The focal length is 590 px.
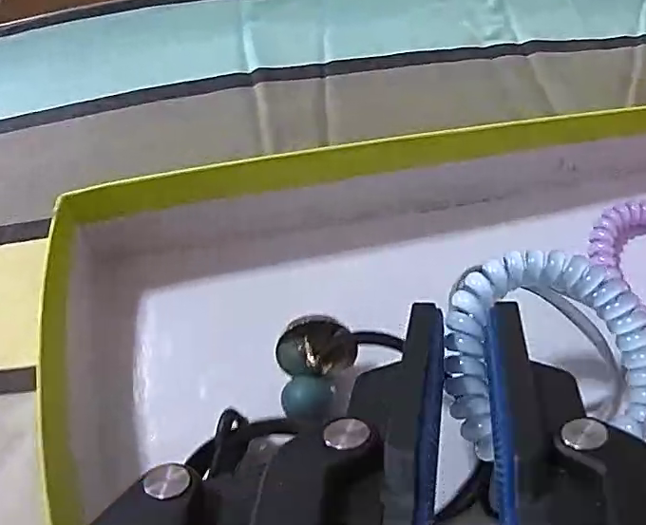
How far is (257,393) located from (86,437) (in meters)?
0.048

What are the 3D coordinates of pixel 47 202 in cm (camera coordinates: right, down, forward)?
(-9.8, -1.7, 18.8)

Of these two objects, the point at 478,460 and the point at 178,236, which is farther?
the point at 178,236

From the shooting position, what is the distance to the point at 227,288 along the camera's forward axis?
172mm

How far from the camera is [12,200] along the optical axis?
18.8 cm

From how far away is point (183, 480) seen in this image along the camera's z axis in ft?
0.268

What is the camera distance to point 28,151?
0.199 m

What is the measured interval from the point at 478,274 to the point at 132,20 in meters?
0.185

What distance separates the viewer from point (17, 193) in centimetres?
19.0

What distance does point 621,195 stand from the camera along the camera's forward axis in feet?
0.611

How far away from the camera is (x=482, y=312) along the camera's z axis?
0.127 metres

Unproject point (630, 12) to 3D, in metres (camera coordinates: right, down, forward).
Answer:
(0.152, -0.126, 0.245)

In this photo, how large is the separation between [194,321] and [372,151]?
7.1cm

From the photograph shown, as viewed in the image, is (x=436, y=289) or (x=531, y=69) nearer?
(x=436, y=289)

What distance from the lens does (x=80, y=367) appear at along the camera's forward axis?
0.475 feet

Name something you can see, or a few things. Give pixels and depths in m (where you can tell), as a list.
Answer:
- striped cloth (286, 38): 0.225 m
- purple spiral hair tie (628, 215)
- dark bead tie (310, 351)
- light blue spiral hair tie (571, 275)

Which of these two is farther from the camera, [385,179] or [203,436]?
[385,179]

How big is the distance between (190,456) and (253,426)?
2.3 cm
